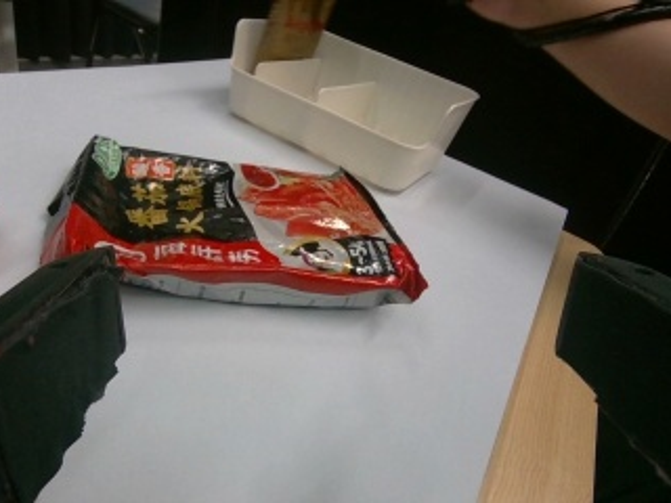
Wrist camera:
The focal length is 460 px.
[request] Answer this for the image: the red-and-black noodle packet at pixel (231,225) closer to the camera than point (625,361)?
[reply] No
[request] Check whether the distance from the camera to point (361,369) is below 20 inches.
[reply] Yes
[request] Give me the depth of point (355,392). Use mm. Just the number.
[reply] 227
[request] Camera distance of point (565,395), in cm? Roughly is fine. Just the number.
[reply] 31
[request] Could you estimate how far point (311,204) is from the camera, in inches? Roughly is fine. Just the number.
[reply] 12
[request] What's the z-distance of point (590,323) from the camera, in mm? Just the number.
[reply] 85
